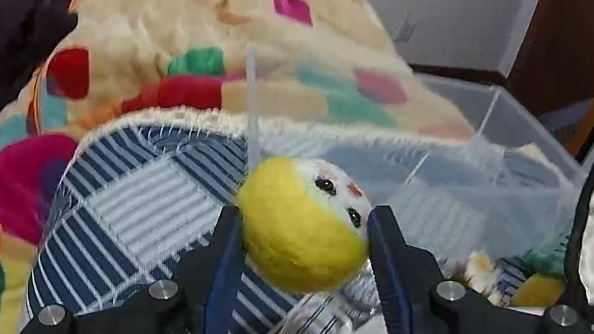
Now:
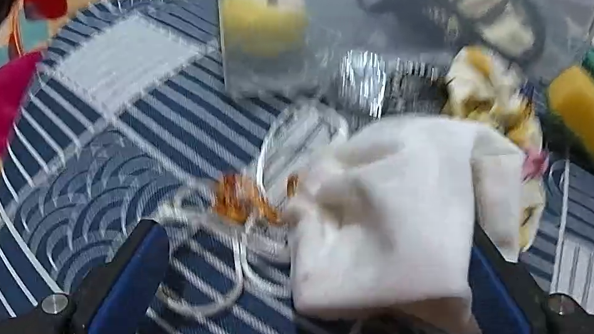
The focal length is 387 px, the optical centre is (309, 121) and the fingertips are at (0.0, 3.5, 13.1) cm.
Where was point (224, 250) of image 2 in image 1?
out of view
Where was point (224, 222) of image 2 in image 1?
out of view
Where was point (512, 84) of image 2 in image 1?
[494, 282]
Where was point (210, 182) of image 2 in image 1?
out of view
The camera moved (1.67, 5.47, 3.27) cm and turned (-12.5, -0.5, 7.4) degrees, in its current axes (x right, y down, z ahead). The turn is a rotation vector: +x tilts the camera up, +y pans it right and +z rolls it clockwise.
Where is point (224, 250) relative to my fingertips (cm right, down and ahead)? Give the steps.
In image 1: out of view, so can't triangulate
Estimated depth ≈ 13.8 cm
Right of the camera ≈ -3.2 cm
Down from the camera ≈ 4.9 cm
Offset = (right, down, depth) − fingertips = (-3.2, 4.9, 13.8) − (0.0, 3.5, 13.1) = (-3.2, 1.4, 0.7) cm
If I closed now, would that point be between the fingertips? maybe
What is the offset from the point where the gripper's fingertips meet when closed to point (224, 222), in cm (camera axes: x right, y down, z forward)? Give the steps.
In image 1: out of view, so can't triangulate
Estimated depth ≈ 14.7 cm
Right of the camera ≈ -3.3 cm
Down from the camera ≈ 4.0 cm
Offset = (right, down, depth) − fingertips = (-3.3, 4.0, 14.7) − (0.0, 3.5, 13.1) = (-3.3, 0.5, 1.6) cm
If I closed now, would that point be between the fingertips? maybe
